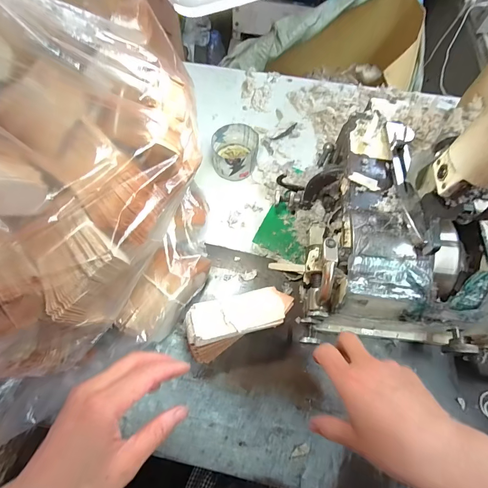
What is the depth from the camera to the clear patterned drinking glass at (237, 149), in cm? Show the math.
Edges: (235, 123), (235, 181)
Physical span across the line of sight ~ 9.0 cm
Apparent span = 181 - 123 = 58 px
Focal length ~ 300 px
Distance = focal length * physical span / apparent span = 300 * 9.0 / 58 = 46.6 cm
